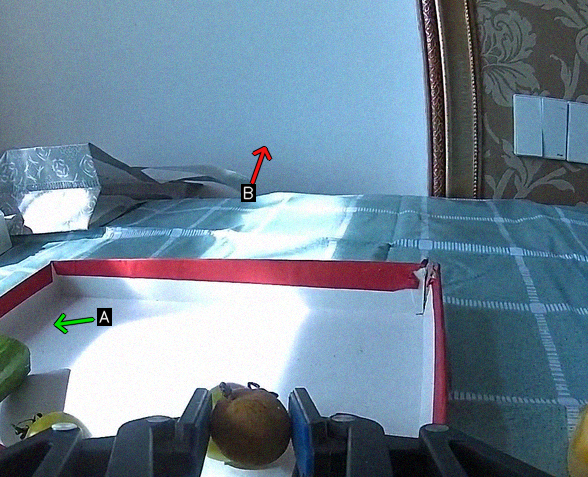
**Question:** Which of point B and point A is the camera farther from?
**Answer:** point B

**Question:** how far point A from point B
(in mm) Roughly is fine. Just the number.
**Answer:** 510

